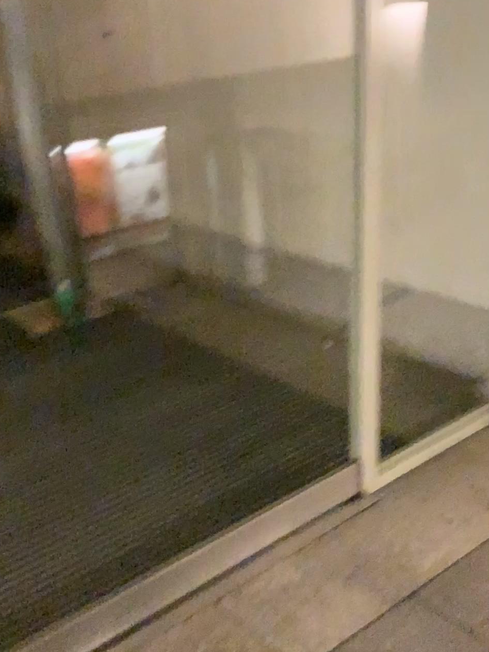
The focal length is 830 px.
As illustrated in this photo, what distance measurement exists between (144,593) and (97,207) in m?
2.77

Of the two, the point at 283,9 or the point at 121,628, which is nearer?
the point at 121,628

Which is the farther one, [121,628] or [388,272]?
[388,272]

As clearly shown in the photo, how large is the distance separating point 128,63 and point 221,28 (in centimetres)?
63

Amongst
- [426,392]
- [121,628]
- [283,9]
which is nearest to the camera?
[121,628]

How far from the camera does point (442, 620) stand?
1.89 metres

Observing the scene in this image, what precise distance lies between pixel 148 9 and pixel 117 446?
2063 millimetres

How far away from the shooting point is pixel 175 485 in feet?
8.14

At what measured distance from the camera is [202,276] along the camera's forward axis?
13.5 ft

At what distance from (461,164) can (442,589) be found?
142 cm

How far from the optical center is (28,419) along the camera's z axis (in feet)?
9.53

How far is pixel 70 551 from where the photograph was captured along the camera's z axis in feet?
7.29

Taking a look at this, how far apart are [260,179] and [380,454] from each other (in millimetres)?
1490

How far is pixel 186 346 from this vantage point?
11.3 ft

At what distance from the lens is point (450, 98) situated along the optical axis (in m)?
2.73

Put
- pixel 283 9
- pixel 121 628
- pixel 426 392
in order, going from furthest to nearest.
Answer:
pixel 283 9, pixel 426 392, pixel 121 628

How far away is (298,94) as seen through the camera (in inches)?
130

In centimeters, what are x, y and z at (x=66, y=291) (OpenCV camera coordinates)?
(-80, -15, 374)

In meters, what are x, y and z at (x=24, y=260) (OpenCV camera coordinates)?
(-1.22, -0.36, 4.64)

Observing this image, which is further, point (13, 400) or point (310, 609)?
point (13, 400)

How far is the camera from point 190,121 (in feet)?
12.7

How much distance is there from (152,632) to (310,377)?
1383 mm

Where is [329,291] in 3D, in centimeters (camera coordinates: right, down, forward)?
(36, -14, 346)
